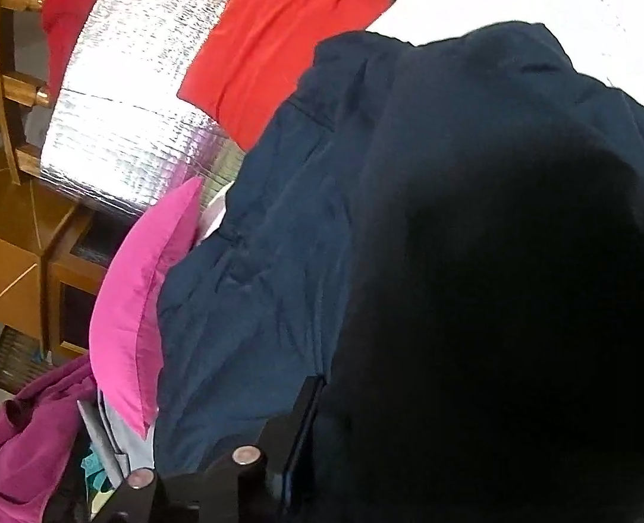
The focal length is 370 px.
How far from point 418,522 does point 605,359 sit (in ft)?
0.183

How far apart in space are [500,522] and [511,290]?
0.053 metres

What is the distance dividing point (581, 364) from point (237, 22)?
80.8 centimetres

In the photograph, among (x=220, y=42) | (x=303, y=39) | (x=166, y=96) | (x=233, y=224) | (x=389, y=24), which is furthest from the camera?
(x=166, y=96)

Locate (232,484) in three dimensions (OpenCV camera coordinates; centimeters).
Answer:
(-2.1, 4.6, 6.5)

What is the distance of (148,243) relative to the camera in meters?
0.501

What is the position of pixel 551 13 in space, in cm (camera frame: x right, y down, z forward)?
(12.8, -15.6, 15.0)

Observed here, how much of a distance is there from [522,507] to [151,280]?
53.0 centimetres

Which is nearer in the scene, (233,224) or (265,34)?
(233,224)

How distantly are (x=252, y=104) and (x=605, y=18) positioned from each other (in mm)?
624

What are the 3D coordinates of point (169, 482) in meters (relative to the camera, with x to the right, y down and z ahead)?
(-0.039, 0.051, 0.070)

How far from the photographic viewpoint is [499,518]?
0.057 meters

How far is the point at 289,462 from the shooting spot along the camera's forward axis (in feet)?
0.243

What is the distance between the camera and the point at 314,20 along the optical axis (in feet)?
1.806

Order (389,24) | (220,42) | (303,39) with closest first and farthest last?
(389,24) < (303,39) < (220,42)

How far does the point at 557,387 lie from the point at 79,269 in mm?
1054

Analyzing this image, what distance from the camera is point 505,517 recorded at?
56 millimetres

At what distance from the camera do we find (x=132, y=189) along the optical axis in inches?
36.42

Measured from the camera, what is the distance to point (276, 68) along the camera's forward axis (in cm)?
59.8

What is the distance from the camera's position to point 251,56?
0.629m

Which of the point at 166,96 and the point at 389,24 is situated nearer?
the point at 389,24

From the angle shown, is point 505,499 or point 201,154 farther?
point 201,154

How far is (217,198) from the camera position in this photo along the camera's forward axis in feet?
2.004
